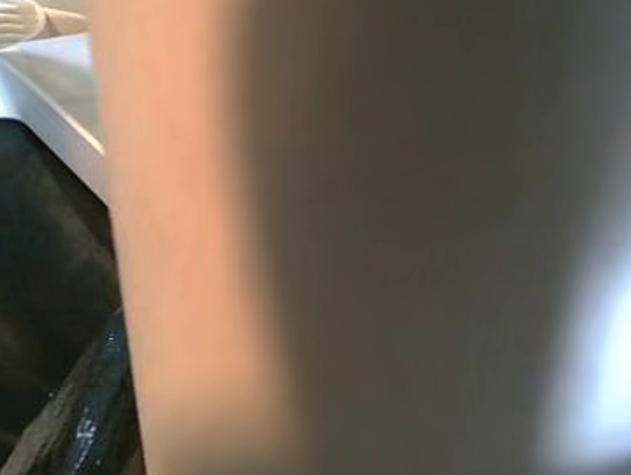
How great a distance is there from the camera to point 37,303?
21.3cm

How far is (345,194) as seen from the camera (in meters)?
0.049

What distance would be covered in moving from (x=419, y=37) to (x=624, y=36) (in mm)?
13

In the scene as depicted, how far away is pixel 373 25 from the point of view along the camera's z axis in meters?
0.044

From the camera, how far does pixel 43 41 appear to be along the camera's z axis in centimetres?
26.4

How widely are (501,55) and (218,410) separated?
0.112 ft

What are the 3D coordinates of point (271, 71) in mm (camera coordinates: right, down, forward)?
(-3, -11, 47)

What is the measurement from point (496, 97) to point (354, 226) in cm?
1.3

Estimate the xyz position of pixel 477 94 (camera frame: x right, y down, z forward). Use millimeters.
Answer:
(10, -9, 46)

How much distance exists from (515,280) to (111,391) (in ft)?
0.128

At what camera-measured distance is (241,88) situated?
4.8 centimetres

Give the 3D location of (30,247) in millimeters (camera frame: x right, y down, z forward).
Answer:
(-92, 3, 227)

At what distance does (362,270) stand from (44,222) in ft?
0.675

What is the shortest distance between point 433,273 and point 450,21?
0.057 feet

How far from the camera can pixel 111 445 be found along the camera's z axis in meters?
0.064

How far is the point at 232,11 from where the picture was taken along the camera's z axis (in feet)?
0.151

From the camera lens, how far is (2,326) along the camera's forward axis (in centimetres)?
20.8

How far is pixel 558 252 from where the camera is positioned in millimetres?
51
